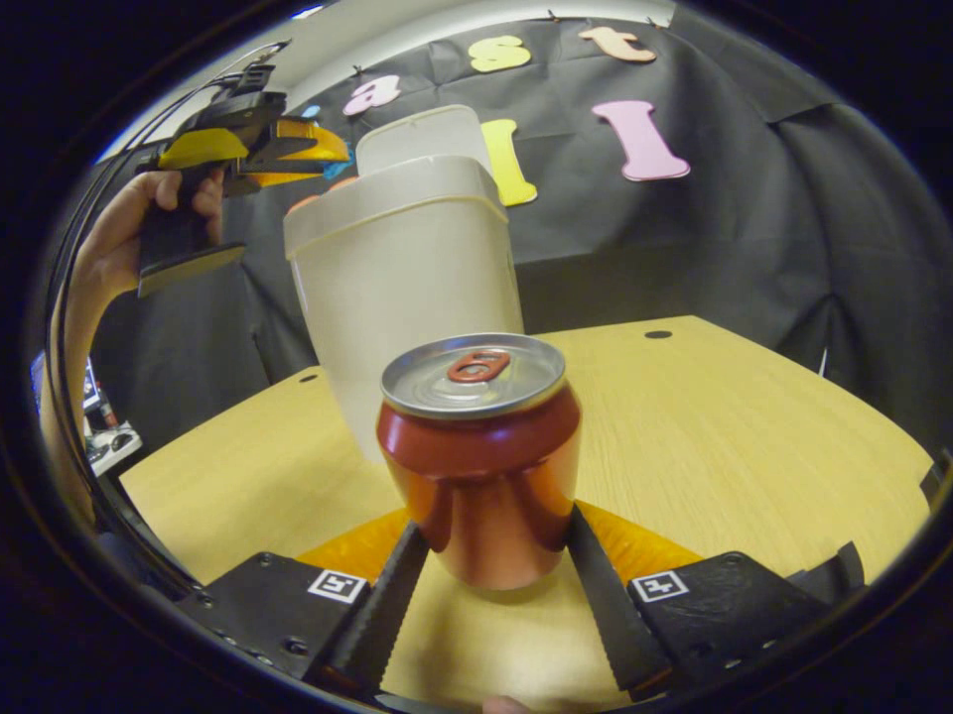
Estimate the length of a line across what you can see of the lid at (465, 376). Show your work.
Real size: about 5.3 cm
Edge pixels: (381, 386), (565, 366)
Size in pixels = sqrt((565 - 381)^2 + (386 - 366)^2) = 185 px
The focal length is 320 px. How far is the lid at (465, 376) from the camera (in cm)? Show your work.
Distance = focal length * real size / size in pixels = 320 * 5.3 / 185 = 9.2 cm
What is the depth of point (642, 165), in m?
0.523
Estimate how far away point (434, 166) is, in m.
0.189
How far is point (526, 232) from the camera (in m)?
0.672
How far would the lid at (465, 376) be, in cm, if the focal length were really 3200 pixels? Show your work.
Distance = focal length * real size / size in pixels = 3200 * 5.3 / 185 = 91.7 cm
